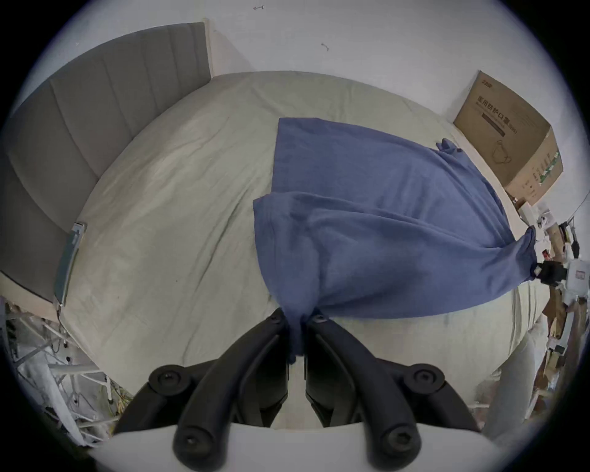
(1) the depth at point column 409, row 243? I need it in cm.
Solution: 16.5 cm.
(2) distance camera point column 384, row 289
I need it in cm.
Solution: 14.8 cm.
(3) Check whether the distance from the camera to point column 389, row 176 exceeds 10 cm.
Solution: Yes.
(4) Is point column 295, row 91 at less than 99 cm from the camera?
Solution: Yes.
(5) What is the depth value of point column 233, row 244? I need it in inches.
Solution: 7.0 in.
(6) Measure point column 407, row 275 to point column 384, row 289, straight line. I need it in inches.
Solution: 1.2 in.
